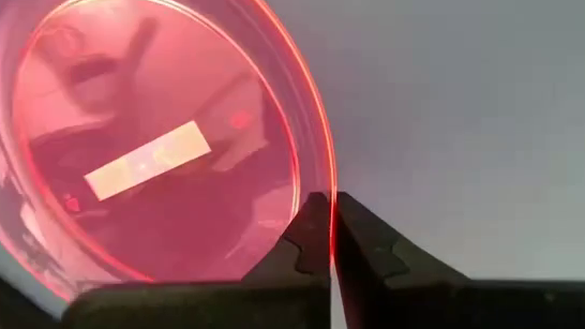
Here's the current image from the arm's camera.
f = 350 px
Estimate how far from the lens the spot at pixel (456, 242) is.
0.132 m from the camera.
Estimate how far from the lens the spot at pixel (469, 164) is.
0.120 m from the camera.
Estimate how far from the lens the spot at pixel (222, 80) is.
0.125 m from the camera.
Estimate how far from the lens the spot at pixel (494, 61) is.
0.106 m from the camera.
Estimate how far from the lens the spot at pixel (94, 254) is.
0.155 m from the camera.
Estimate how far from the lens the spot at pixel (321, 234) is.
0.076 m from the camera.
